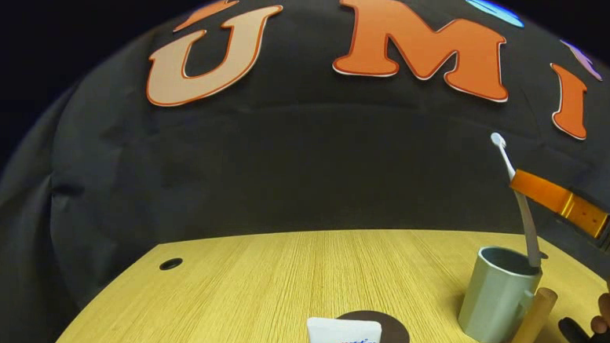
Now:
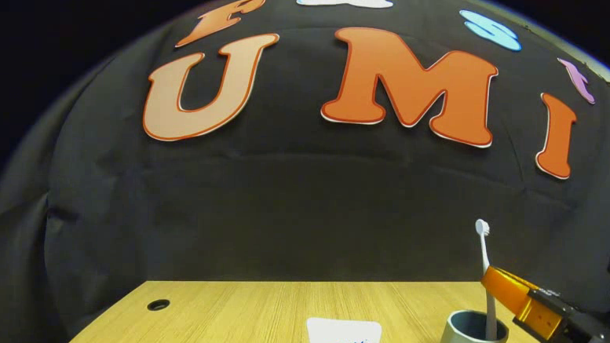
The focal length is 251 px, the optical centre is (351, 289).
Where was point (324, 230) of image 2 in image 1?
[342, 178]
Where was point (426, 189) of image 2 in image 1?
[444, 138]
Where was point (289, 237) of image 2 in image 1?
[305, 186]
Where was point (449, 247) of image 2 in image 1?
[469, 196]
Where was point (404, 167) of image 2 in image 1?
[421, 116]
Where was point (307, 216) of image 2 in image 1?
[323, 164]
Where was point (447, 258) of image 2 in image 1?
[467, 207]
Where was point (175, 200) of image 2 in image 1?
[185, 159]
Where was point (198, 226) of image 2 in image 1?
[210, 182]
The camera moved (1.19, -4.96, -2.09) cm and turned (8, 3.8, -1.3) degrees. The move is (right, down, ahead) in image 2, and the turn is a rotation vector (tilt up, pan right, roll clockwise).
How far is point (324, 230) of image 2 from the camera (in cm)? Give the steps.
Match in image 1: (342, 178)
Lens distortion: too large to triangulate
Depth by eye ≈ 53.2 cm
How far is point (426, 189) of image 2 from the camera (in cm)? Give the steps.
Match in image 1: (444, 138)
Lens distortion: too large to triangulate
Depth by eye ≈ 51.0 cm
